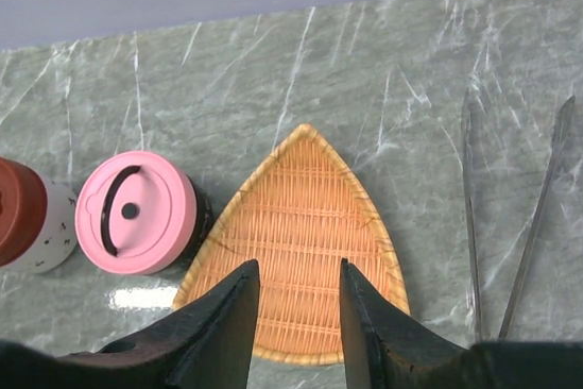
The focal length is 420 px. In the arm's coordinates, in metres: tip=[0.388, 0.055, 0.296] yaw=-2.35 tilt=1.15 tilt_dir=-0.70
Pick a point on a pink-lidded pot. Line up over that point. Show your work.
Pink-lidded pot: at (144, 219)
Going straight down, the gripper lands at: (358, 313)
Gap right in the image ≈ -0.195 m
Gap up in the image ≈ 0.085 m
Image right, in the arm's axes = (cos(yaw), sin(yaw)) = (cos(-2.35), sin(-2.35)) = (-0.703, -0.711)
Image up, in the arm's axes = (-sin(yaw), cos(yaw)) = (0.711, -0.703)
Move = gap right * image right + gap up * image up = -0.195 * (-0.703, -0.711) + 0.085 * (0.711, -0.703) = (0.198, 0.079) m
New position = tip + move = (0.388, 0.055) + (0.198, 0.079) = (0.586, 0.134) m
Distance to move = sqrt(0.198^2 + 0.079^2) = 0.213 m
Lined up to begin with (within 0.02 m)? 0.213 >= 0.02, so no
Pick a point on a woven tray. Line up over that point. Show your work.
Woven tray: at (302, 214)
Going straight down, the gripper lands at: (358, 313)
Gap right in the image ≈ -0.054 m
Gap up in the image ≈ 0.100 m
Image right, in the arm's axes = (cos(yaw), sin(yaw)) = (cos(-2.35), sin(-2.35)) = (-0.703, -0.711)
Image up, in the arm's axes = (-sin(yaw), cos(yaw)) = (0.711, -0.703)
Move = gap right * image right + gap up * image up = -0.054 * (-0.703, -0.711) + 0.100 * (0.711, -0.703) = (0.109, -0.032) m
New position = tip + move = (0.388, 0.055) + (0.109, -0.032) = (0.497, 0.023) m
Distance to move = sqrt(0.109^2 + (-0.032)^2) = 0.114 m
Lined up to begin with (within 0.02 m)? 0.114 >= 0.02, so no
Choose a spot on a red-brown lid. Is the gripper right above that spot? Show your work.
Red-brown lid: at (7, 203)
Going straight down, the gripper lands at: (358, 313)
Gap right in the image ≈ -0.336 m
Gap up in the image ≈ 0.102 m
Image right, in the arm's axes = (cos(yaw), sin(yaw)) = (cos(-2.35), sin(-2.35)) = (-0.703, -0.711)
Image up, in the arm's axes = (-sin(yaw), cos(yaw)) = (0.711, -0.703)
Move = gap right * image right + gap up * image up = -0.336 * (-0.703, -0.711) + 0.102 * (0.711, -0.703) = (0.309, 0.167) m
New position = tip + move = (0.388, 0.055) + (0.309, 0.167) = (0.697, 0.222) m
Distance to move = sqrt(0.309^2 + 0.167^2) = 0.351 m
Lined up (within 0.02 m)? 0.351 >= 0.02, so no
